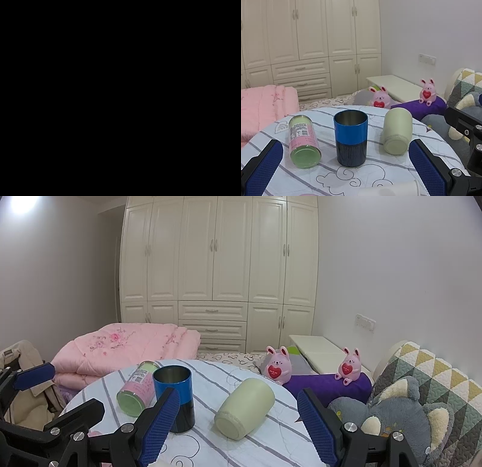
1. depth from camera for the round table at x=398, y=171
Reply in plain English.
I'd say 11.1 inches.
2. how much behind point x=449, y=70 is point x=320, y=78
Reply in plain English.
35.4 inches, approximately.
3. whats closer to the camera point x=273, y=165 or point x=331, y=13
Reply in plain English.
Looks like point x=273, y=165.
